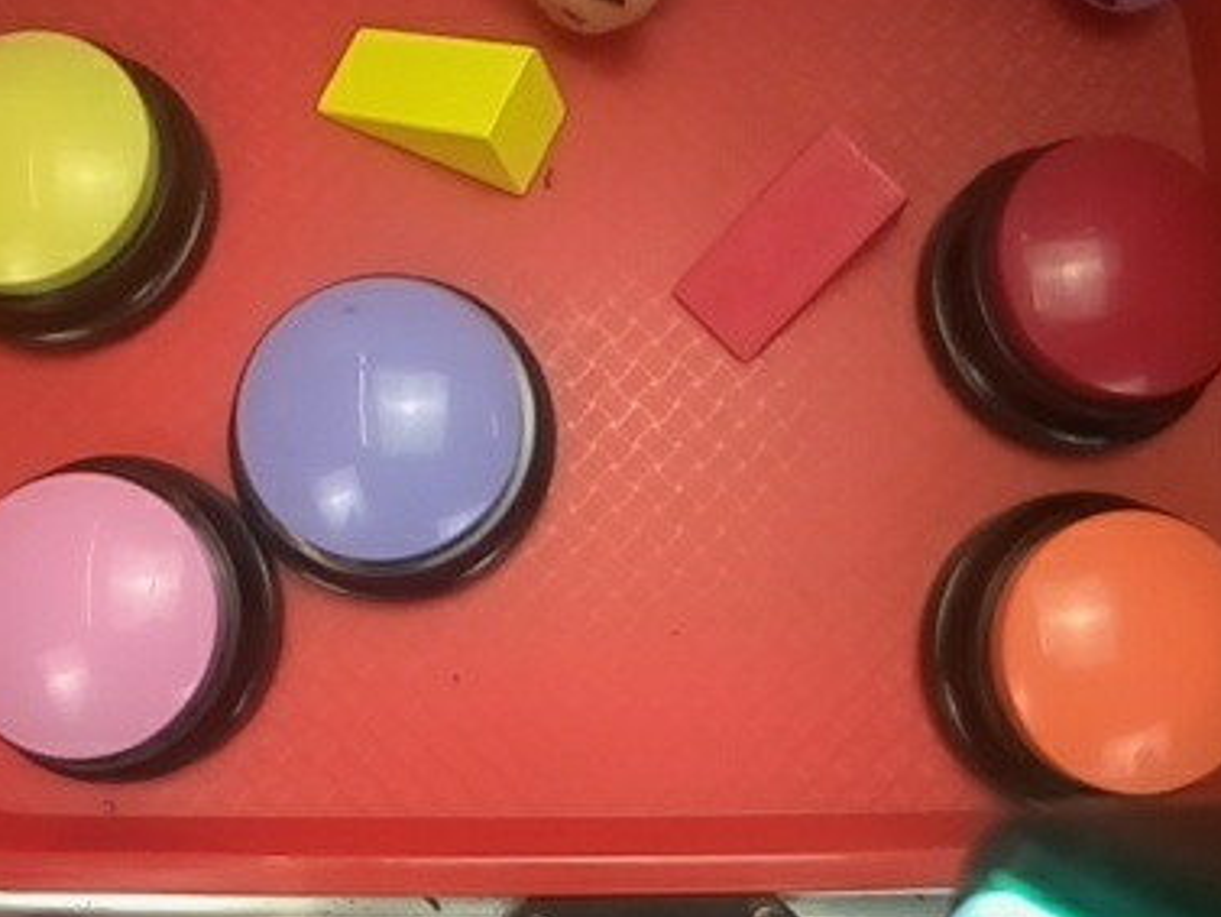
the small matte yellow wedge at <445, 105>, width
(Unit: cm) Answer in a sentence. A gripper closing on the small matte yellow wedge at <445, 105> needs an opening of about 3.3 cm.
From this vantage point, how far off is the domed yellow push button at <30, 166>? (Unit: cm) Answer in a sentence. The range from the camera to the domed yellow push button at <30, 166> is 26.1 cm.
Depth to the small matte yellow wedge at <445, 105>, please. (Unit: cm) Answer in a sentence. Measured from the camera, the small matte yellow wedge at <445, 105> is 28.1 cm away.
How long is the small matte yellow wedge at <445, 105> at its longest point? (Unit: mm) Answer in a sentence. The actual length of the small matte yellow wedge at <445, 105> is close to 65 mm.
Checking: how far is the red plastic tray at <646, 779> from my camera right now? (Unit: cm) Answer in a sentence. The camera is separated from the red plastic tray at <646, 779> by 28.8 cm.
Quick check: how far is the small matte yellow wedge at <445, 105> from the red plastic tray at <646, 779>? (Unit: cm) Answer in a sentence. The Euclidean distance from the small matte yellow wedge at <445, 105> to the red plastic tray at <646, 779> measures 18.8 cm.
